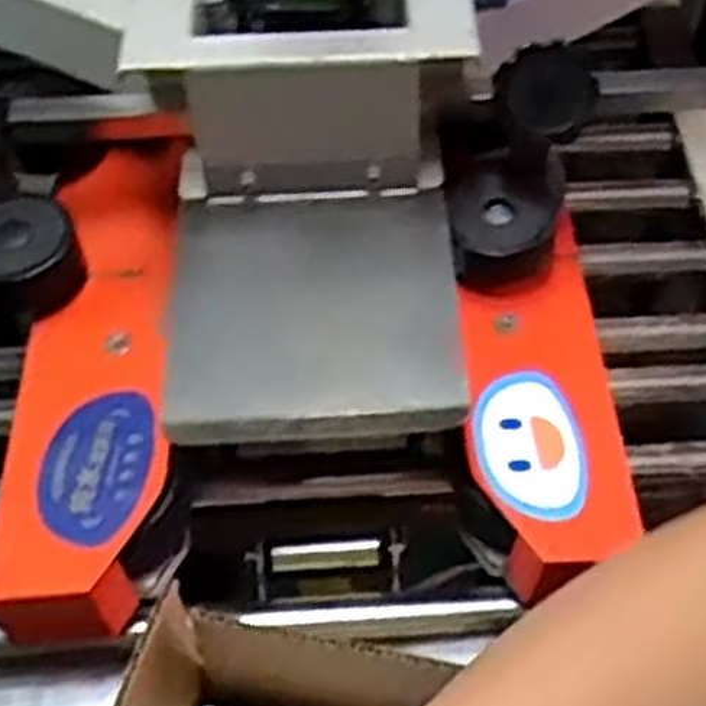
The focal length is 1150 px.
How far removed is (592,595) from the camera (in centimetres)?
35.9

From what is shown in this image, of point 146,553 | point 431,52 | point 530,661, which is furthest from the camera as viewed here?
point 146,553

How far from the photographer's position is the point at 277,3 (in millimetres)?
754

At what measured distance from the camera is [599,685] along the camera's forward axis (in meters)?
0.347

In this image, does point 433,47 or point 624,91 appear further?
point 624,91

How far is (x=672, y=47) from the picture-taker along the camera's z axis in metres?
1.026

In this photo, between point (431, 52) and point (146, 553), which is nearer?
point (431, 52)

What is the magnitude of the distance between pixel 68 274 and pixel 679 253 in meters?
0.453

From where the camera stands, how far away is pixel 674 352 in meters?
0.819

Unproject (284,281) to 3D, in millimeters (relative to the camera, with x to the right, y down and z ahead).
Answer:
(-42, -44, 697)

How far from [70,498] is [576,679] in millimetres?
389

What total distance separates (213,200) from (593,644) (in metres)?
0.452

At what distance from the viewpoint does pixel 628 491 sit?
67.0 cm

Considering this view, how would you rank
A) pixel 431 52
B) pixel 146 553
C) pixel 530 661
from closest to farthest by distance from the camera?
pixel 530 661, pixel 431 52, pixel 146 553

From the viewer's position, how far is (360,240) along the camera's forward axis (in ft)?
2.298

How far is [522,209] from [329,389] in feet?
0.565

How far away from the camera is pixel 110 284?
2.483 ft

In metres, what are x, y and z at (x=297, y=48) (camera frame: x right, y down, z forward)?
(-0.033, -0.179, 0.663)

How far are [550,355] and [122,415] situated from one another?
0.269 m

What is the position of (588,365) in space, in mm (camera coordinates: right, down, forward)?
(153, 8, 745)

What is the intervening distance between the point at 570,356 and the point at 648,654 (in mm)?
414

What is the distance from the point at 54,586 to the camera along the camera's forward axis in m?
0.638
